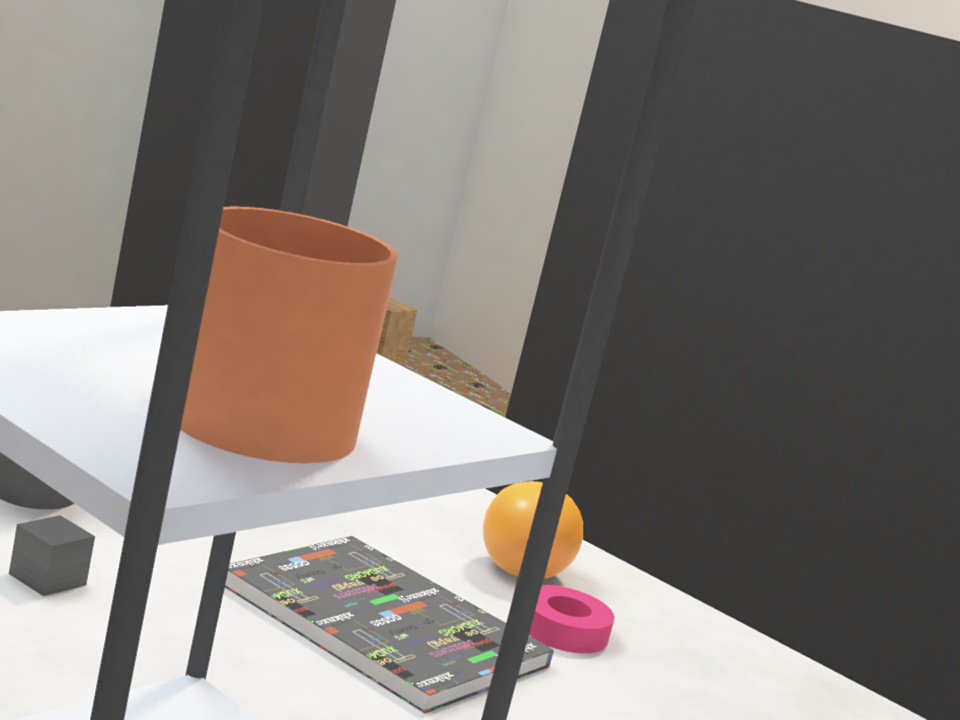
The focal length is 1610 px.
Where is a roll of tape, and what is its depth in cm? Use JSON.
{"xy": [571, 620], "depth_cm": 109.6}
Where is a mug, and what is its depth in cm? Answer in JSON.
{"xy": [288, 336], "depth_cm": 61.8}
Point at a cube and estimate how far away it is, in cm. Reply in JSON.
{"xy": [51, 555], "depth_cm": 98.7}
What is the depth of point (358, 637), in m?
1.010
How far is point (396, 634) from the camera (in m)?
1.027
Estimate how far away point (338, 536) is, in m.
1.191
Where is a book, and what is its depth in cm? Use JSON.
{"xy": [381, 620], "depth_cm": 104.1}
